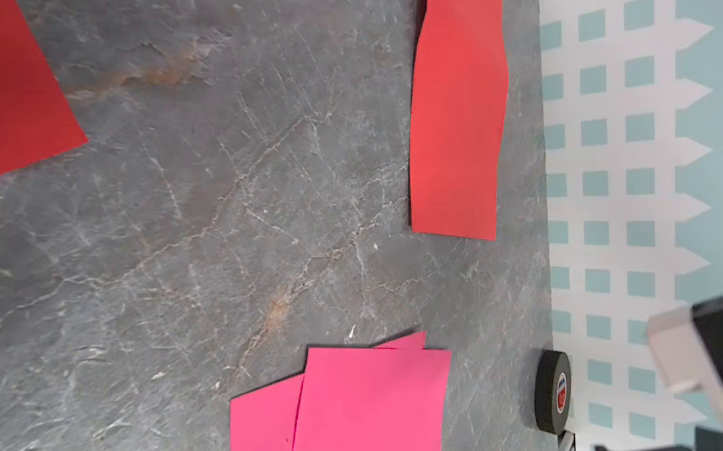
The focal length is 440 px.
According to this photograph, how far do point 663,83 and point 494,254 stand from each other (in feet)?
1.009

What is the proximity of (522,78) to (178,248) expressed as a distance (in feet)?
1.317

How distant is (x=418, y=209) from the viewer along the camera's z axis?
0.955 feet

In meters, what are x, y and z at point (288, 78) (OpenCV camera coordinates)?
(-0.033, -0.062, 0.204)

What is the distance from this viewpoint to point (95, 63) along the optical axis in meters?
0.140

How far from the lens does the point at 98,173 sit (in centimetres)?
14.1

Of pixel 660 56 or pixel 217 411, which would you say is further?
pixel 660 56

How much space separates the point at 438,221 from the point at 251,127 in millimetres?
164

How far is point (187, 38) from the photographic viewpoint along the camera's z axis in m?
0.165

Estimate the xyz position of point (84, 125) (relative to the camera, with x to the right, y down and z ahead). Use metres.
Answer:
(-0.085, -0.029, 0.138)

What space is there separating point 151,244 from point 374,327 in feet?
0.451

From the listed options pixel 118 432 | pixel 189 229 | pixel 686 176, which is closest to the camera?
pixel 118 432

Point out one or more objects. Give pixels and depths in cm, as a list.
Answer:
- wall-side red paper [457,91]: 33.2 cm
- tape roll [551,393]: 48.2 cm

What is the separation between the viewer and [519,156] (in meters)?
0.450

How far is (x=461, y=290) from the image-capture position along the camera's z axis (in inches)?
13.55

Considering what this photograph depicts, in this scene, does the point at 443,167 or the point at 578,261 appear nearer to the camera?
the point at 443,167

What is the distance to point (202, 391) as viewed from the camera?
0.552 ft

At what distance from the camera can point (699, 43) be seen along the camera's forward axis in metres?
0.482
